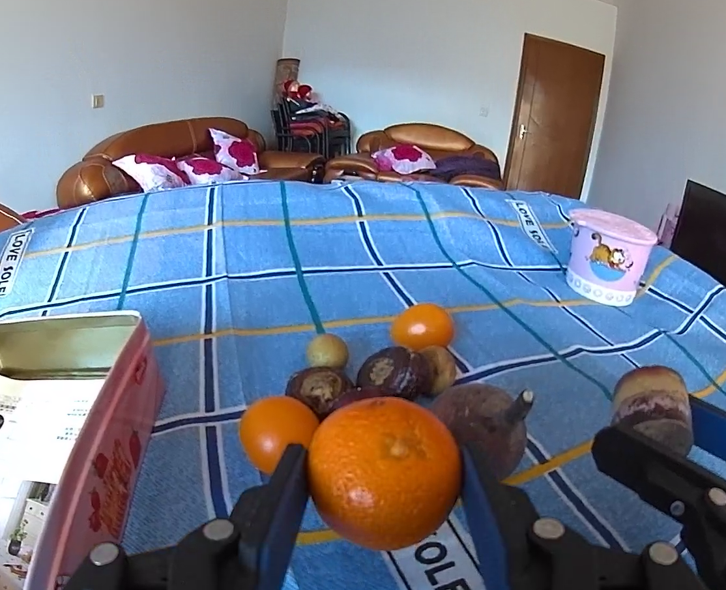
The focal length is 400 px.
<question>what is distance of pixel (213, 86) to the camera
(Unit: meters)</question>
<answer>3.084 meters</answer>
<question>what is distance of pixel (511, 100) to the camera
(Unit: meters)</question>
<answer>3.638 meters</answer>
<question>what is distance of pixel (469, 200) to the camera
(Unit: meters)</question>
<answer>0.483 meters</answer>
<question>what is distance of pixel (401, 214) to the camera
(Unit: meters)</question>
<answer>0.436 meters</answer>
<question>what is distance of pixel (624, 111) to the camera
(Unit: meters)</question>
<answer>2.990 meters</answer>
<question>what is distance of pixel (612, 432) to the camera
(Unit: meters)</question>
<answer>0.103 meters</answer>
